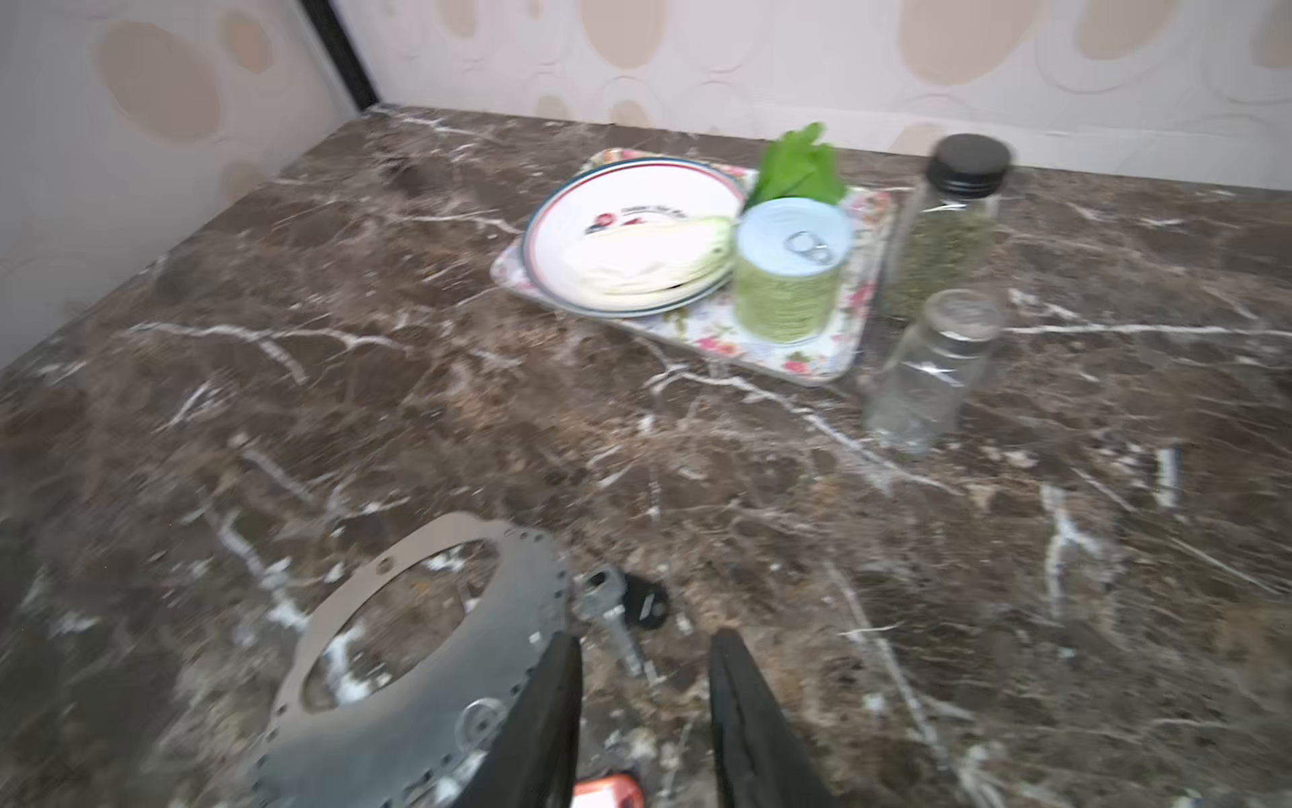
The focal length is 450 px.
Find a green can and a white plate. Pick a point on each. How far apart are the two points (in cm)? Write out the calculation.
Green can: at (796, 233), depth ≈ 29.7 cm
White plate: at (653, 189), depth ≈ 43.1 cm
Offset in the image plane ≈ 12.5 cm
Depth offset = 43.1 - 29.7 = 13.4 cm
Straight-line distance = sqrt(offset in the image plane^2 + depth offset^2) = sqrt(12.5^2 + 13.4^2) = 18.3 cm
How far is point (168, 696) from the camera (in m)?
0.242
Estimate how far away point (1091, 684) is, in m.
0.202
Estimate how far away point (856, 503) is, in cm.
26.0
